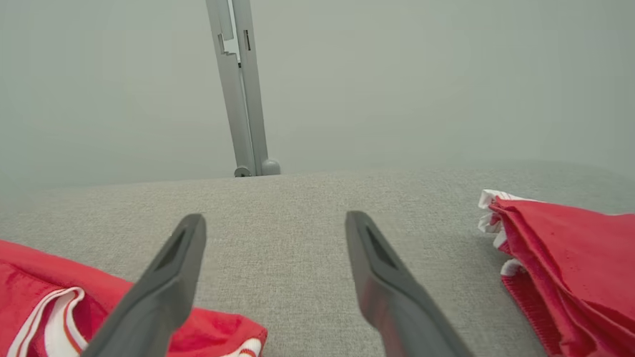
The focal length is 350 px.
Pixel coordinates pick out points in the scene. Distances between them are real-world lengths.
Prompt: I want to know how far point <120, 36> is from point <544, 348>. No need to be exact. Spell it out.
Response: Seventy-three centimetres.

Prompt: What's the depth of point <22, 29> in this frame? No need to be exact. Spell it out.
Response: Fifty-nine centimetres.

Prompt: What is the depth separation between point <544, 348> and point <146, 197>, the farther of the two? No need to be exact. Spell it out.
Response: Eighteen centimetres.

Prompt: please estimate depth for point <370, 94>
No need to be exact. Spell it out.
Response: Sixty-nine centimetres.

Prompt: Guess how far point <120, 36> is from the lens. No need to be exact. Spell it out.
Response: Sixty-one centimetres.

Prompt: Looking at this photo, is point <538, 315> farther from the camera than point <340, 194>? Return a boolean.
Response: False

